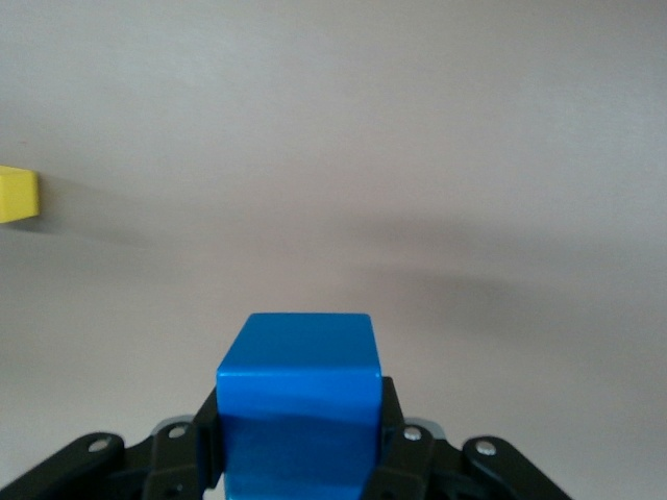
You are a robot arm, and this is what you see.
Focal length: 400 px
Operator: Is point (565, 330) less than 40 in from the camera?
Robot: Yes.
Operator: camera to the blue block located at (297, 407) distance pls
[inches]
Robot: 4.9
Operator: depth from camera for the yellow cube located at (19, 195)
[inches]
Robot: 16.4
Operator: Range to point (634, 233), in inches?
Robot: 16.8
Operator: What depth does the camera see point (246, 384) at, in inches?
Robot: 4.9
